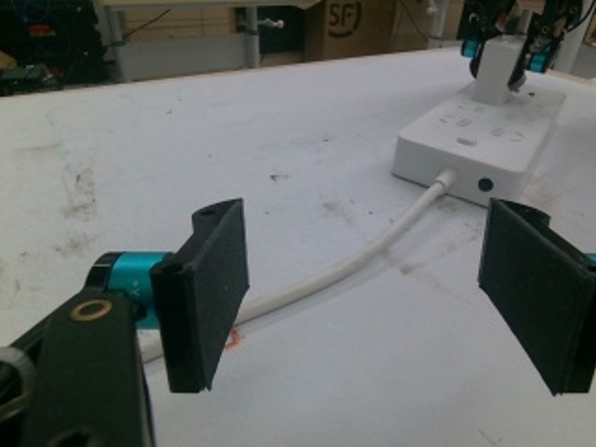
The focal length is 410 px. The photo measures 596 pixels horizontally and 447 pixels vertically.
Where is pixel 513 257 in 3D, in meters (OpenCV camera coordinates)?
(0.051, 0.008, 0.092)

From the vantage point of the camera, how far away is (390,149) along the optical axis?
1.062ft

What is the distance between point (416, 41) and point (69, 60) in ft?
6.969

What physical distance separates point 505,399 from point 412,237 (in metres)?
0.102

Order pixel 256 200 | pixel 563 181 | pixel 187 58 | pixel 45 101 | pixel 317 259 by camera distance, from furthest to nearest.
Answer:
1. pixel 187 58
2. pixel 45 101
3. pixel 563 181
4. pixel 256 200
5. pixel 317 259

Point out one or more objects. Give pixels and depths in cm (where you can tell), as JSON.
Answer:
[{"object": "charger", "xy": [498, 75], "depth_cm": 32.4}, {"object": "strip", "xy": [479, 140], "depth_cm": 27.0}, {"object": "cable", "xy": [373, 252]}]

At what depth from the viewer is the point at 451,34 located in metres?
2.284

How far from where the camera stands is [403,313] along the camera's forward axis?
0.183 m

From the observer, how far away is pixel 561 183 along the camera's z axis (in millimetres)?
286

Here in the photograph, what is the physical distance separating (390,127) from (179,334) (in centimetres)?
32.4

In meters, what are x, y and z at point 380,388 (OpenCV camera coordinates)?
(0.032, 0.063, 0.152)

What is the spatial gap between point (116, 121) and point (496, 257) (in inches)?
13.37

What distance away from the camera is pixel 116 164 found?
29.4cm

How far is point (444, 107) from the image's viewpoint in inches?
12.83

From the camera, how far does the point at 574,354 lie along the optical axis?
2.79 inches

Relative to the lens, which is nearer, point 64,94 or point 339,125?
point 339,125

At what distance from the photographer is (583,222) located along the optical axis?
0.244m

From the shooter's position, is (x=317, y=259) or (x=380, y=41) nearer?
(x=317, y=259)
